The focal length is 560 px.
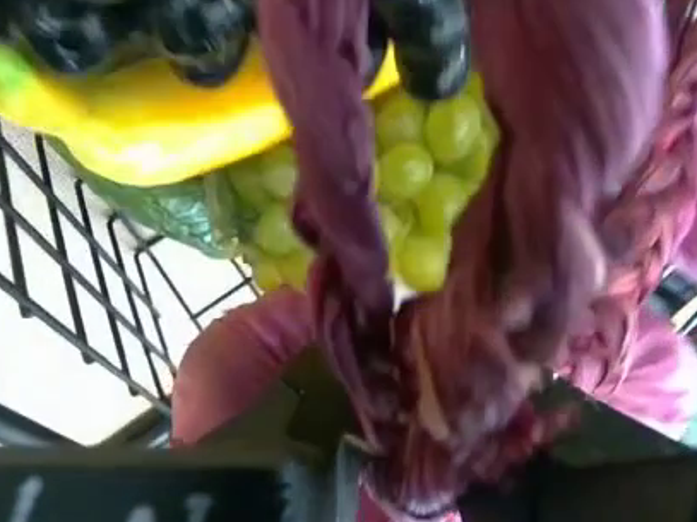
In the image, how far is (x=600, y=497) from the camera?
0.051 m

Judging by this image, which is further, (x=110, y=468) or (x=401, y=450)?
(x=401, y=450)

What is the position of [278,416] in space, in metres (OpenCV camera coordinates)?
(-0.008, 0.018, 0.065)

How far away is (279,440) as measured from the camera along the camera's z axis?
61 millimetres

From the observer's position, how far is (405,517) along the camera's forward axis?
8.2 cm

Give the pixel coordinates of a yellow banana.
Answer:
(156, 124)

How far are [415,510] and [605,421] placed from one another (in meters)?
0.030

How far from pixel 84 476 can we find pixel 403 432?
0.168 ft

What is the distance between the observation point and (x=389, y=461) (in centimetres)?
8.0

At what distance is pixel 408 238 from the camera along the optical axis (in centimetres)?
18.7

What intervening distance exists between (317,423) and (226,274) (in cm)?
23.3

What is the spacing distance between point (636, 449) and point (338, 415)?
3.3 centimetres

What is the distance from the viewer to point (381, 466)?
0.265 feet

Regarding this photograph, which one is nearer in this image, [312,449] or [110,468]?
[110,468]

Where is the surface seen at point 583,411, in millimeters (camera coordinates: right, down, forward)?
(28, 18, 68)

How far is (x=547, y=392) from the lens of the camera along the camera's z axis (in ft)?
0.238

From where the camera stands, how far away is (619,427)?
0.214ft
